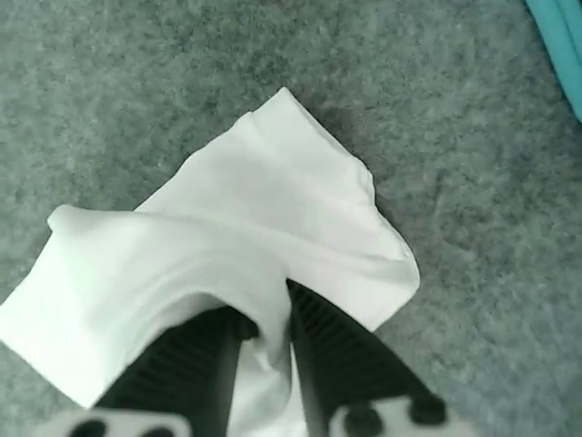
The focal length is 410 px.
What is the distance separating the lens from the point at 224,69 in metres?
0.194

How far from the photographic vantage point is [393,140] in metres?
0.197

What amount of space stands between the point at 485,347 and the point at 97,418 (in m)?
0.195

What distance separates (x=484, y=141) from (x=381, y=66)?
0.199ft

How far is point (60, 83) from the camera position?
0.650ft

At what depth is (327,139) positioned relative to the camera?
0.174 meters

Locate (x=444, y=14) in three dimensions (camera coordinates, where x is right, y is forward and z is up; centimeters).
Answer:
(7.1, 18.8, 9.3)

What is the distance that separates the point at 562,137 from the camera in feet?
0.638

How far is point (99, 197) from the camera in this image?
0.206 meters

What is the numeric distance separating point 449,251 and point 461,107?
69mm

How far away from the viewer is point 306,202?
0.568 feet

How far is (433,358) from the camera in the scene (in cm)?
21.4

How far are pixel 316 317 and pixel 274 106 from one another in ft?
0.326

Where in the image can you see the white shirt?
[246, 228]

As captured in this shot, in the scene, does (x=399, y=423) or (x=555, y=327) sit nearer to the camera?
(x=399, y=423)

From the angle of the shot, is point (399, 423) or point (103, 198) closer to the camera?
point (399, 423)

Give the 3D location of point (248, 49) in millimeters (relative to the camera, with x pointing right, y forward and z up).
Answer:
(-19, 193, 79)

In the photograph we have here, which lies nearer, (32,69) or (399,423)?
(399,423)
